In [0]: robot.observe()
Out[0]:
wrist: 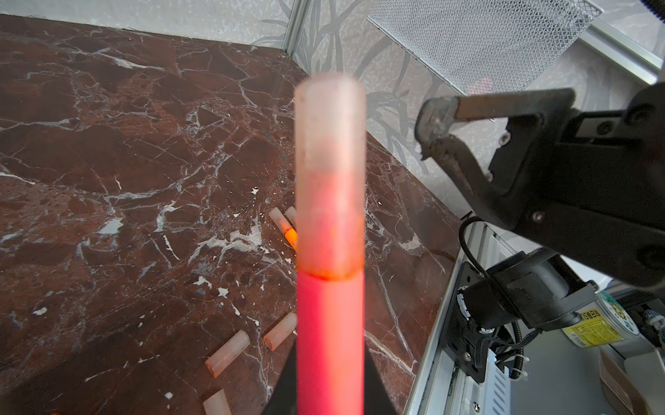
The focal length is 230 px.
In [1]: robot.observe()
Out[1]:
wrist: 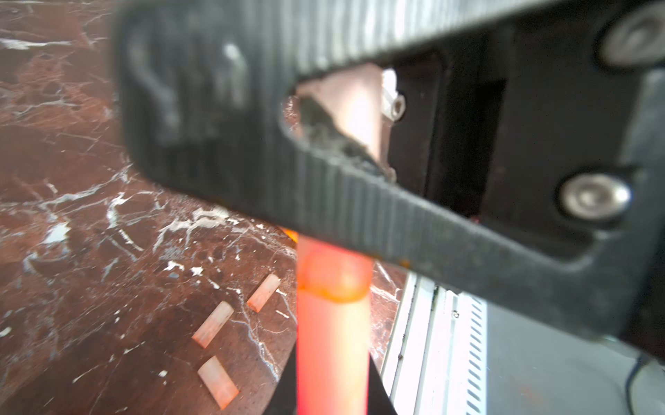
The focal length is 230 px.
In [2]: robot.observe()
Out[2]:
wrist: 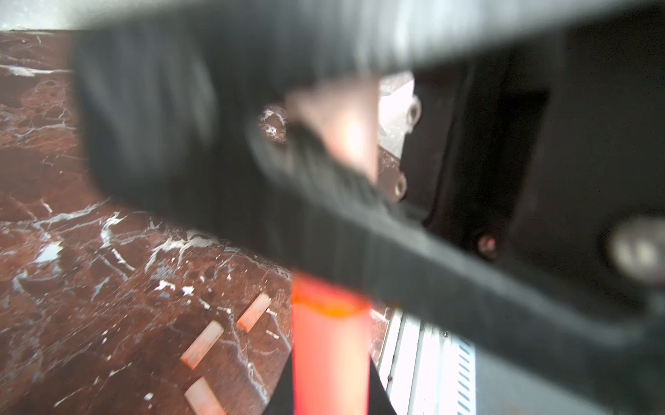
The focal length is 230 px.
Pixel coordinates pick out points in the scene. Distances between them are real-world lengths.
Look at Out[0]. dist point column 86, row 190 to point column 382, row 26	59 cm
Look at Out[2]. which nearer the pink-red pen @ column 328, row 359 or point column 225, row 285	the pink-red pen @ column 328, row 359
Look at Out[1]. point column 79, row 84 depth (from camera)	31 cm
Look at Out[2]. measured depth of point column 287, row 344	25 cm
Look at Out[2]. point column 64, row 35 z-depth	40 cm
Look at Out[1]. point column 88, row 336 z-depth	19 cm
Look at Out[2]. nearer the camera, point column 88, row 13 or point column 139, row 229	point column 139, row 229
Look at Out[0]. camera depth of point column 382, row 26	52 cm
